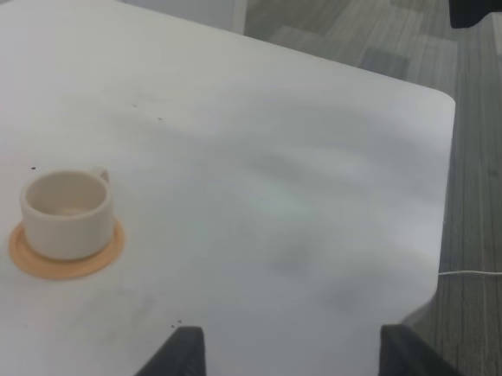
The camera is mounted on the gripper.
lateral offset of the coaster located at column 31, row 263 from the gripper fingers? Give it in mm. Leave out the unit. Positive means right. Answer: -158
